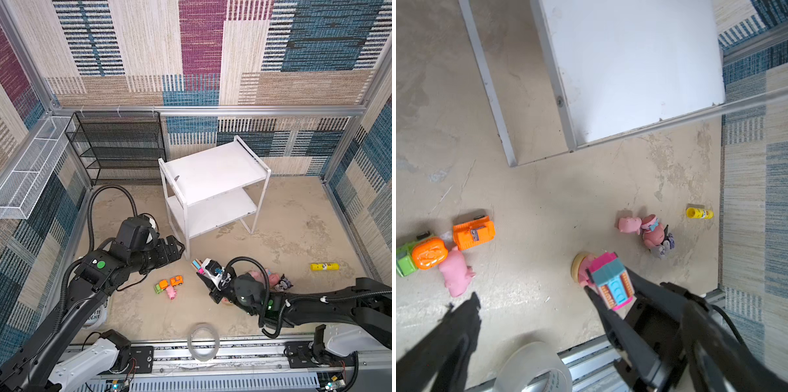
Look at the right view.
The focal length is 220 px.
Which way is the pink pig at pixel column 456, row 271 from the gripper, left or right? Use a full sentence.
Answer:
The pink pig at pixel column 456, row 271 is positioned to the gripper's left.
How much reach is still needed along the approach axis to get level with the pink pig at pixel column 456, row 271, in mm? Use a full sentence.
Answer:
Projected onto the approach axis, the distance from the fingertips to the pink pig at pixel column 456, row 271 comes to 119 mm.
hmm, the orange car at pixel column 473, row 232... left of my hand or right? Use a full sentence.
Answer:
To line up with the orange car at pixel column 473, row 232, the gripper must shift left.
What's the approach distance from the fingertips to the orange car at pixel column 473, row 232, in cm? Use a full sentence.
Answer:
Along the tool axis, the orange car at pixel column 473, row 232 sits beyond the tool tip by 14.5 cm.
